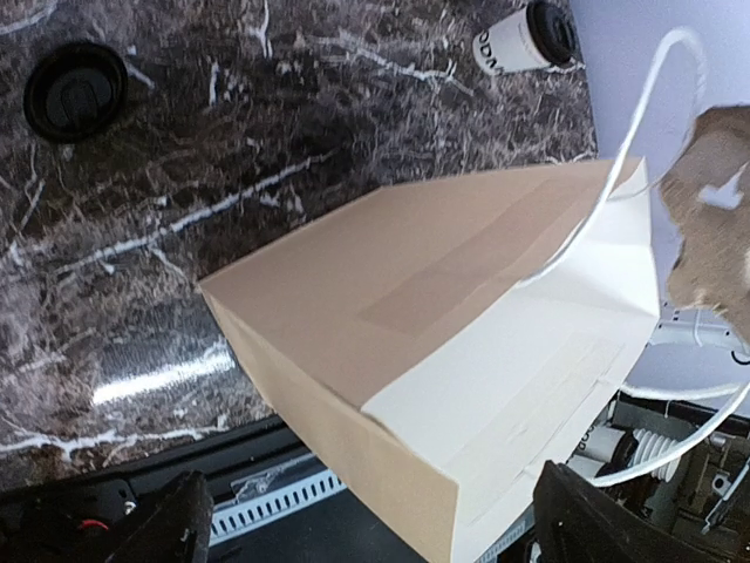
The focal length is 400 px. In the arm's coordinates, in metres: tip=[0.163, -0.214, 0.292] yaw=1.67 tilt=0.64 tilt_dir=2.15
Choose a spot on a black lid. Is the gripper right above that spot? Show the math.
Black lid: pixel (76, 88)
Where the gripper would land: (192, 312)
Error right in the image ≈ -0.100 m
Error up in the image ≈ 0.195 m
Image right, in the arm's axes = (cos(yaw), sin(yaw)) = (cos(1.67), sin(1.67)) = (-0.099, 0.995)
Image up, in the arm's axes = (-sin(yaw), cos(yaw)) = (-0.995, -0.099)
Move = error right × image right + error up × image up = -0.100 × (-0.099, 0.995) + 0.195 × (-0.995, -0.099) = (-0.184, -0.119) m
Goal = tip + move = (0.163, -0.214) + (-0.184, -0.119) = (-0.021, -0.333) m
Distance to move = √((-0.184)² + (-0.119)²) = 0.219 m
Lined up (within 0.02 m)? 0.219 ≥ 0.02, so no
